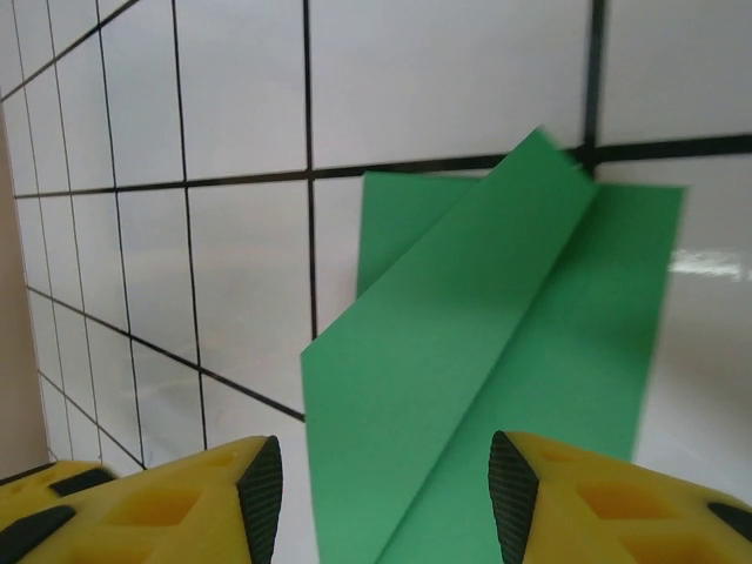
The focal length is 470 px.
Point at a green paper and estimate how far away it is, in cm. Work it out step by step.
Pixel: (397, 369)
Edges: (356, 302), (485, 380)
Apparent size = sqrt((485 - 356)**2 + (380 - 302)**2) = 151 px
Actual size ~ 4.3 cm
Distance = focal length * actual size / apparent size = 470 * 4.3 / 151 = 13.4 cm
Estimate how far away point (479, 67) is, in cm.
12.2
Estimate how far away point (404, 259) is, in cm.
13.0
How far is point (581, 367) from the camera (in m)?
0.12
